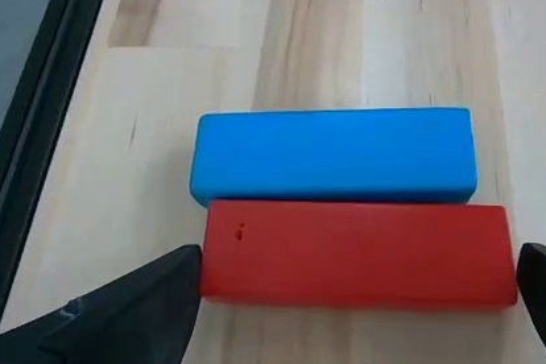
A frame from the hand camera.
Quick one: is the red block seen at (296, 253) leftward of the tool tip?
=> yep
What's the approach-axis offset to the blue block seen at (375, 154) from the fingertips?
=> 13 mm along the approach axis.
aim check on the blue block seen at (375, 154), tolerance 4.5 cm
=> yep
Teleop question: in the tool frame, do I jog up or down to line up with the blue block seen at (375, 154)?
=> Shift up.
